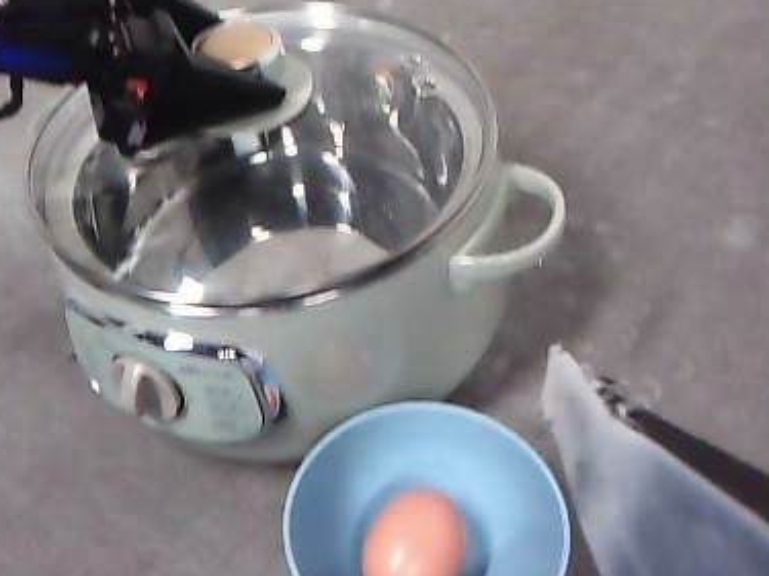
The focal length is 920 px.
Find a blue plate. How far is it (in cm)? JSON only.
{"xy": [318, 548], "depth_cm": 41.8}
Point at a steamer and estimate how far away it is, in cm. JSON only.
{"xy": [400, 322], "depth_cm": 41.8}
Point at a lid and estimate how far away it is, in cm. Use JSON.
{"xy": [361, 158], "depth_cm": 56.1}
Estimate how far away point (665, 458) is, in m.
0.10
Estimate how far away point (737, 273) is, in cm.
53.2
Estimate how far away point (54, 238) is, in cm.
45.2
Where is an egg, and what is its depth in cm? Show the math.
Position in the image: (413, 548)
Endpoints: (367, 533), (462, 571)
Size in the image = √((462 − 367)² + (571 − 533)²) = 102 px
True size ≈ 4.4 cm
Distance = focal length × true size ÷ size in the image = 920 × 4.4 ÷ 102 = 39.7 cm
